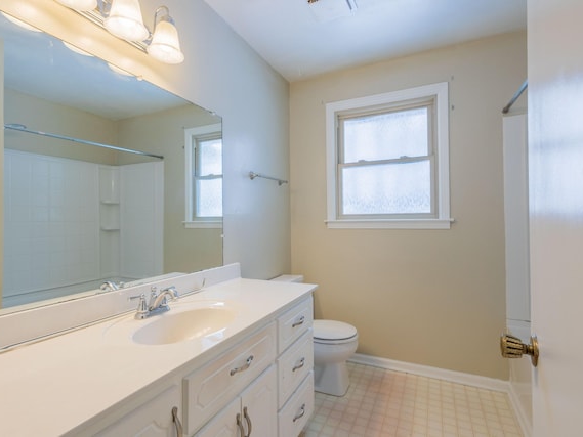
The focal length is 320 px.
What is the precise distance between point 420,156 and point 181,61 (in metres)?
1.75

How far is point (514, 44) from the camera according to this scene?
206 cm

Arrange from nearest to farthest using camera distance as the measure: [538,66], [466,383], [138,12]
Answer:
[538,66]
[138,12]
[466,383]

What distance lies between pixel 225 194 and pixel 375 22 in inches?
55.3

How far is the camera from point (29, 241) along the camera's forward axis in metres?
1.00

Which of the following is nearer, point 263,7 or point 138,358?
point 138,358

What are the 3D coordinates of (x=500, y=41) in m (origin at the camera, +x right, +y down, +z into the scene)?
(1.36, -1.15, 2.10)

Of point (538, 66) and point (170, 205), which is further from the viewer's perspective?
point (170, 205)

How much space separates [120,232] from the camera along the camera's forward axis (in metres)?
1.31

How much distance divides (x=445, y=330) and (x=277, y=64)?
2.33m

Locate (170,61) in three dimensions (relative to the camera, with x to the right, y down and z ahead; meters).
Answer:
(-0.54, -0.70, 1.41)

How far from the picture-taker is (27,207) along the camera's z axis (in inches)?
39.0

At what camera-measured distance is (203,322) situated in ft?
4.42

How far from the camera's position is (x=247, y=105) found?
2.15 meters

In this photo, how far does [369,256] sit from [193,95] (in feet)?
5.53

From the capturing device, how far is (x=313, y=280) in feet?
8.82

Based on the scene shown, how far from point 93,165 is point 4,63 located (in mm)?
391

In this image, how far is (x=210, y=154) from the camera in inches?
72.0

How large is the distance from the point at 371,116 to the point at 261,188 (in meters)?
1.07

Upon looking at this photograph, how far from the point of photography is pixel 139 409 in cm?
73

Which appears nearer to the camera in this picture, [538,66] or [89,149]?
[538,66]

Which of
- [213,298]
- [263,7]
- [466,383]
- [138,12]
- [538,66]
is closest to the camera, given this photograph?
[538,66]

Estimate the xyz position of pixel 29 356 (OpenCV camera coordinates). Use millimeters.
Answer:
(-730, 385, 859)
